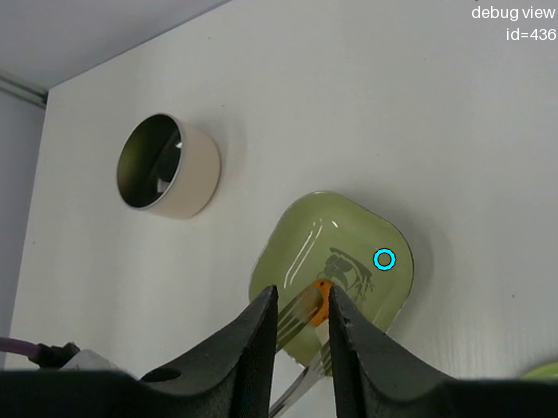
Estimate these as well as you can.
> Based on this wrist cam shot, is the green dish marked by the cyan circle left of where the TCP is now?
no
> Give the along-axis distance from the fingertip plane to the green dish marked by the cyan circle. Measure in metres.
0.134
